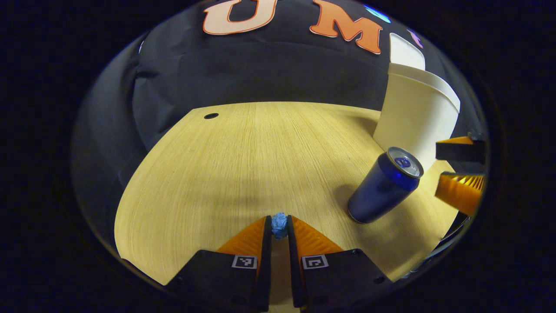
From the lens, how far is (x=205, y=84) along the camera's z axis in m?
0.439

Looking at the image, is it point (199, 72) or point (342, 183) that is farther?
point (199, 72)

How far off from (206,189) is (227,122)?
0.267 meters

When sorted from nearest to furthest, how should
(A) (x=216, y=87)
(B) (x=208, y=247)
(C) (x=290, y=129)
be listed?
(B) (x=208, y=247) → (C) (x=290, y=129) → (A) (x=216, y=87)

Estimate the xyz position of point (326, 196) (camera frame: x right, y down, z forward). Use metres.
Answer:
(0.075, 0.064, 0.199)

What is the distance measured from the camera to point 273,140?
1.048 ft

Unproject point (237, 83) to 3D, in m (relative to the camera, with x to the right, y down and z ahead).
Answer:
(-0.159, -0.352, 0.464)

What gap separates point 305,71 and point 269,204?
568 mm

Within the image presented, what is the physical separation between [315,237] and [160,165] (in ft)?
1.114

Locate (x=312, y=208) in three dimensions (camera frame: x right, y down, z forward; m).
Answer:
(0.050, 0.077, 0.182)

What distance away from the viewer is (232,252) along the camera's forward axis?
73 mm

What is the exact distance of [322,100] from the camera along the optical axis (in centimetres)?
55.4

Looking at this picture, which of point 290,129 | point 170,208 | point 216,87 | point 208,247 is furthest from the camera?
point 216,87

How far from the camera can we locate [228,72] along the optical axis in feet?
1.403

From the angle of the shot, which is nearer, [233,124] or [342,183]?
[342,183]

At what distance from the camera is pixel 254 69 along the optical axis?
0.433m

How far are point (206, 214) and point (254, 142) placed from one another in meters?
0.201

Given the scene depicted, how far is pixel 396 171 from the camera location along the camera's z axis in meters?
0.097

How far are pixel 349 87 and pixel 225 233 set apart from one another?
2.292 ft

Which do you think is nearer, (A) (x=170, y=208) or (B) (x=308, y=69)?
(A) (x=170, y=208)

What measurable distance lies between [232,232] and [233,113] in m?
0.422

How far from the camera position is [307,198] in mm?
196

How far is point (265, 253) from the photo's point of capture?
75mm
